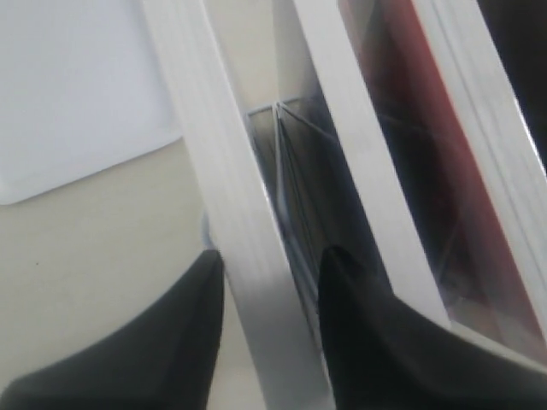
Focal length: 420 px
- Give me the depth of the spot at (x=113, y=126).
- 13.7 in, roughly.
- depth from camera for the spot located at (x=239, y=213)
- It's about 4.6 in away.
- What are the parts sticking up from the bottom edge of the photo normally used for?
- They are used for gripping and holding objects.
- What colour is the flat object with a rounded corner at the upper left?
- White
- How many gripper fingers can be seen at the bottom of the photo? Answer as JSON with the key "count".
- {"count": 2}
